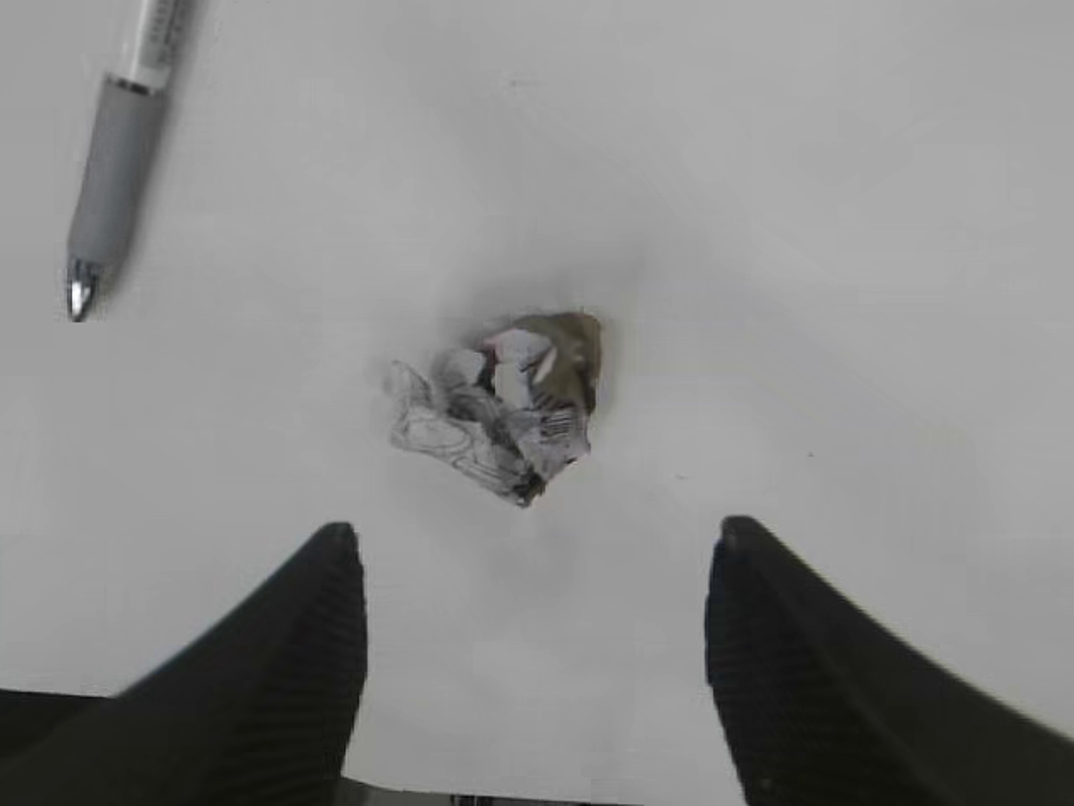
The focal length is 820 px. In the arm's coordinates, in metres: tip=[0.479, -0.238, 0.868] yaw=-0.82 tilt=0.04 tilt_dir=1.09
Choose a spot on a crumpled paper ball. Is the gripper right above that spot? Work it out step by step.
Crumpled paper ball: at (495, 400)
Going straight down, the gripper lands at: (529, 369)
Offset right in the image ≈ -0.008 m
Offset up in the image ≈ -0.007 m
Image right, in the arm's axes = (cos(yaw), sin(yaw)) = (cos(-0.82), sin(-0.82)) = (0.682, -0.731)
Image up, in the arm's axes = (-sin(yaw), cos(yaw)) = (0.731, 0.682)
Move = offset right × image right + offset up × image up = -0.008 × (0.682, -0.731) + (-0.007) × (0.731, 0.682) = (-0.011, 0.001) m
Goal = tip + move = (0.479, -0.238) + (-0.011, 0.001) = (0.468, -0.237) m
Distance to move = √((-0.011)² + 0.001²) = 0.011 m
Lined up (within 0.02 m)? 0.011 < 0.02, so yes
